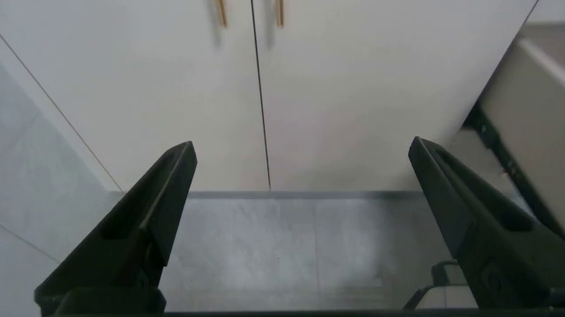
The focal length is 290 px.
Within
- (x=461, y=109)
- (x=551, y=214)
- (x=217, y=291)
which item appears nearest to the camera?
(x=551, y=214)

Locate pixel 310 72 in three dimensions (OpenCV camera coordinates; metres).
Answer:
(0.047, -0.144, 0.491)

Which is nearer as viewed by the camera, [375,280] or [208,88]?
[208,88]

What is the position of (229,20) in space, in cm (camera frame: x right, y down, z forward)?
(-7.7, -20.1, 42.5)

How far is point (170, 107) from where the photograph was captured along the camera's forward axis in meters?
0.543

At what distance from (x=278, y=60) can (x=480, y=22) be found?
0.306 m

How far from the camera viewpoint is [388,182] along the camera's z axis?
0.724m

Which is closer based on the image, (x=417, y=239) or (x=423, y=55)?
(x=423, y=55)

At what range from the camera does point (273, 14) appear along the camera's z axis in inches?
16.54

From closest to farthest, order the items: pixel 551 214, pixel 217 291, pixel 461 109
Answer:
pixel 551 214 < pixel 461 109 < pixel 217 291

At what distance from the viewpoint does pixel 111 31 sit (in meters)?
0.436

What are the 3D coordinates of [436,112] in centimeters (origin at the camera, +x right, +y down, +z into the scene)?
(29.5, -8.8, 55.8)

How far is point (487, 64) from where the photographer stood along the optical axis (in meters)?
0.483

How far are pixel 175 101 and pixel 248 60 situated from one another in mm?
163

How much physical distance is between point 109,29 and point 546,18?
0.646 meters

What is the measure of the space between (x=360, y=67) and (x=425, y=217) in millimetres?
523

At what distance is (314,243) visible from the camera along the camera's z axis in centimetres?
75.8

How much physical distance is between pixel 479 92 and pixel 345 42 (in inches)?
10.82

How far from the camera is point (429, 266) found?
0.714 m

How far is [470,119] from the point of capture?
0.585m

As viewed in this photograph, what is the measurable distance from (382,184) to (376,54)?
364 mm

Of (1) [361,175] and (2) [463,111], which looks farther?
(1) [361,175]

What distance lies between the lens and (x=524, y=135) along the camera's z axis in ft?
1.504
